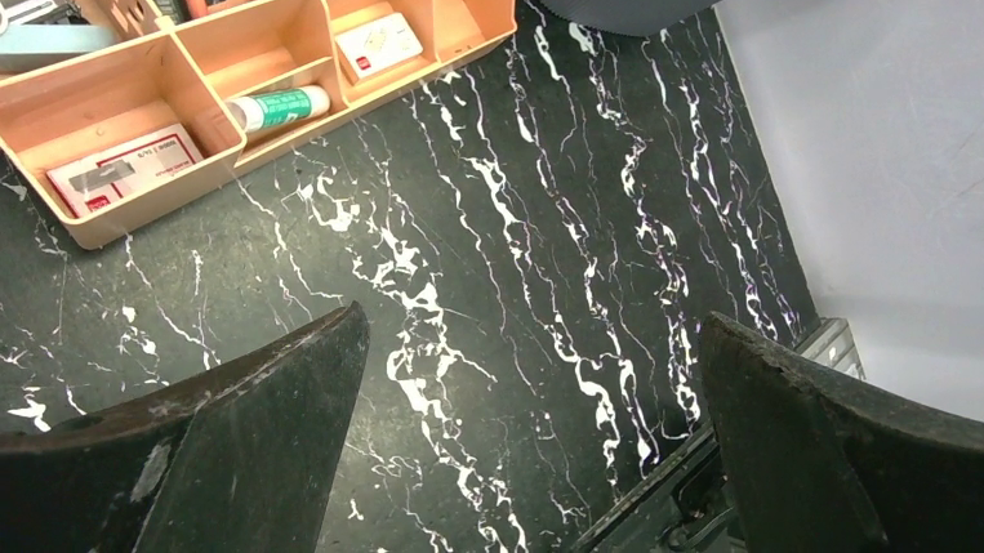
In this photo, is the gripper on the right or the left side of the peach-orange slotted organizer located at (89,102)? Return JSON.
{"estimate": "right"}
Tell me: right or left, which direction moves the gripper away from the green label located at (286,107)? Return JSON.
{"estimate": "right"}
